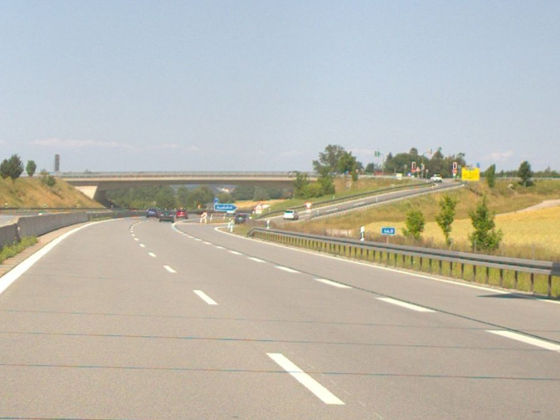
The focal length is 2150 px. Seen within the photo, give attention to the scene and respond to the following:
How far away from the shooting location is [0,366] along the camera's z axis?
19533 millimetres

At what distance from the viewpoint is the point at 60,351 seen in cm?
2179

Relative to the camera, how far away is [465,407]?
17.2 meters

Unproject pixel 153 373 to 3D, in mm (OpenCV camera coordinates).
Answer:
(-1144, 1469, 19363)

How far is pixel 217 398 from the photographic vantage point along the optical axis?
56.4 feet

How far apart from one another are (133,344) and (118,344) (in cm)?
17

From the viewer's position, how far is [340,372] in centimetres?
2041

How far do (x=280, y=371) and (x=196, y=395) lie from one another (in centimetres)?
288

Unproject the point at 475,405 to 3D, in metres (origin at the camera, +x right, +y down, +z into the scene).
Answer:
(1.57, 1.57, 17.38)

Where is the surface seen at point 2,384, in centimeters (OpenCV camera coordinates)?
(-231, 145, 1785)

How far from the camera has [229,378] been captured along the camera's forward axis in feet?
63.3

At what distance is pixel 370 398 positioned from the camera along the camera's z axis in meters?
17.6

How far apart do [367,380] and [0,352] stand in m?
4.01

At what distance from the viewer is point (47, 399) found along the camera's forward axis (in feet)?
54.6

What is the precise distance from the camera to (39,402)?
1643cm
